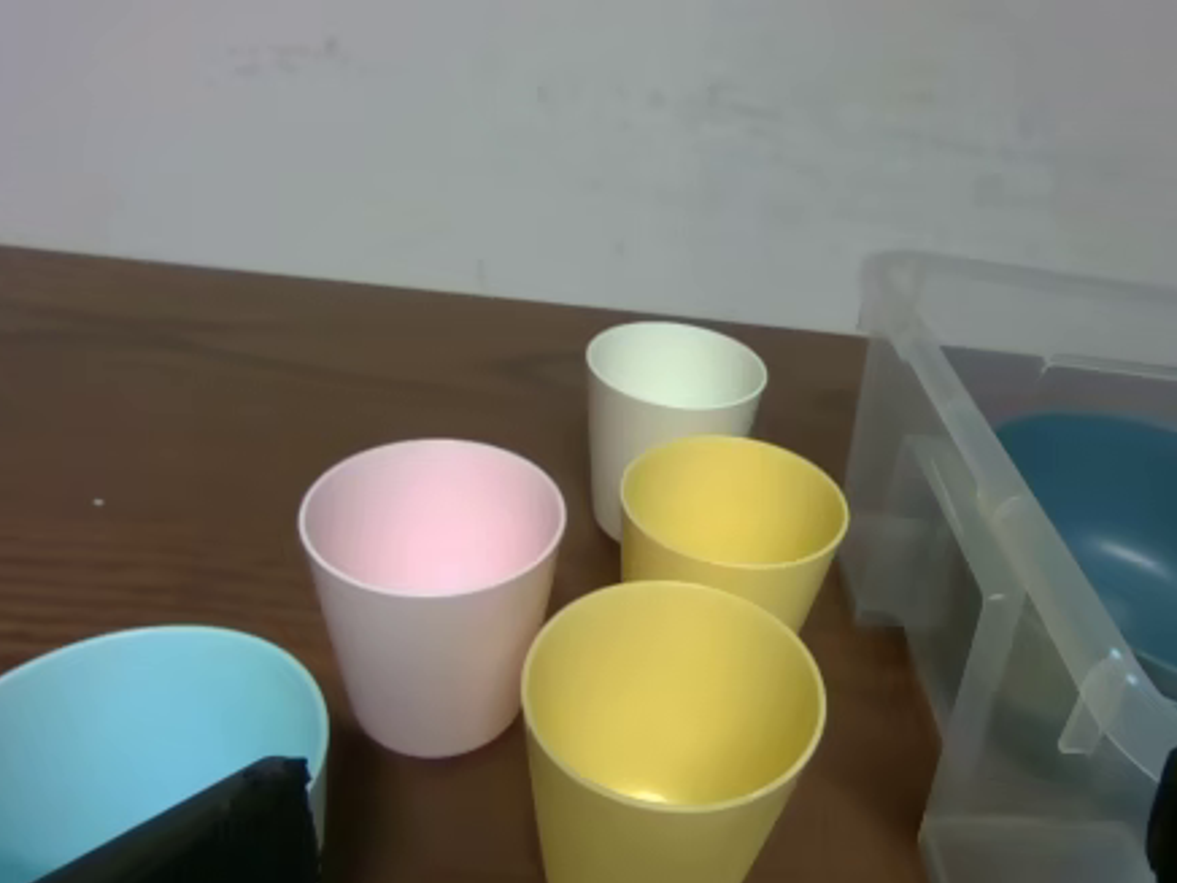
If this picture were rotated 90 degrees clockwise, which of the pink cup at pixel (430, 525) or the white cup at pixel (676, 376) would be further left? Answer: the pink cup
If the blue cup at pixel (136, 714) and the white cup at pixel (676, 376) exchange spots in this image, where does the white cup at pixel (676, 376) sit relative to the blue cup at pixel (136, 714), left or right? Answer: left
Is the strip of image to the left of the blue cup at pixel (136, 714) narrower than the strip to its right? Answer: yes
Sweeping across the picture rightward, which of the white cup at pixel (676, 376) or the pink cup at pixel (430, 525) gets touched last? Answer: the white cup
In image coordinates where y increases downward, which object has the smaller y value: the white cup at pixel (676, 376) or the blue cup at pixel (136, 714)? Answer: the white cup
